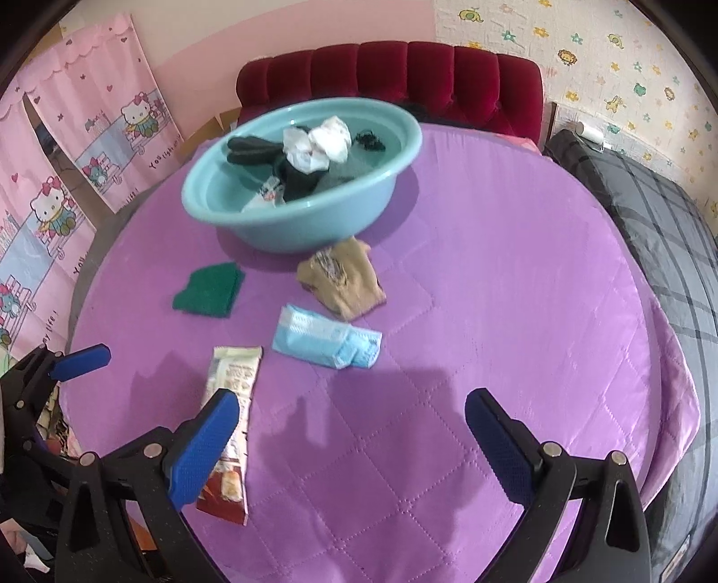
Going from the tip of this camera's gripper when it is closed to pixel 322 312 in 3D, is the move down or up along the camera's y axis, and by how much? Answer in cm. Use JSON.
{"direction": "up", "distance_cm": 3.5}

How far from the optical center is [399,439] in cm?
18.7

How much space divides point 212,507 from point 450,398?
215mm

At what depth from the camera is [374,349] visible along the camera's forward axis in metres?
0.212

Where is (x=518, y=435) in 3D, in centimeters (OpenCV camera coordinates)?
(5.4, 4.1, 7.2)

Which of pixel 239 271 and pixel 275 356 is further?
pixel 239 271

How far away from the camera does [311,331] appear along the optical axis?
21.4cm

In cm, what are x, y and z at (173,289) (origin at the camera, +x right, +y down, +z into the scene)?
(-22.8, -2.8, 29.6)

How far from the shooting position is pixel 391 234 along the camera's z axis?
28.6 cm

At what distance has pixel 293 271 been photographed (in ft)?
0.927

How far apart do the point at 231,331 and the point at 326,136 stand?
8.59 inches

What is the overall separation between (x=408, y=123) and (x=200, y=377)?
340 millimetres

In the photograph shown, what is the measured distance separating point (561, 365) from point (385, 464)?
0.555 feet

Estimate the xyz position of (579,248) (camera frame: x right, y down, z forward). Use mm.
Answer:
(261, -73, 235)

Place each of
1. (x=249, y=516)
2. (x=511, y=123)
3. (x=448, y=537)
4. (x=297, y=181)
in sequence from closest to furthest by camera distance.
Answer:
(x=448, y=537), (x=249, y=516), (x=297, y=181), (x=511, y=123)

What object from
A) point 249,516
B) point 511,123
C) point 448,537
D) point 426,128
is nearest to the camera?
point 448,537

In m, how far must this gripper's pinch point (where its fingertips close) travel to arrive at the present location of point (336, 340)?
0.072

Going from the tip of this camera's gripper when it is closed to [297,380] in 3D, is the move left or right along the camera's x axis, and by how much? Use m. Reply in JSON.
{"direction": "left", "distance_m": 0.049}

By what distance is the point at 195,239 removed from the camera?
334mm

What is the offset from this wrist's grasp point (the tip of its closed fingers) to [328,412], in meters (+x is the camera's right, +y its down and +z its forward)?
(-0.021, 0.044, 0.078)

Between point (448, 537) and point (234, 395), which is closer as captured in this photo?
point (234, 395)

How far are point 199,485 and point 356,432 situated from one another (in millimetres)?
143

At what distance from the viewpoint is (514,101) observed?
2.173 feet

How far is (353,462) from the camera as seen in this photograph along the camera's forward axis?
185mm

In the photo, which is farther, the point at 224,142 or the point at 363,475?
the point at 224,142

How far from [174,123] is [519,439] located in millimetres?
1830

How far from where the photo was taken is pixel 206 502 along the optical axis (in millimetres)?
163
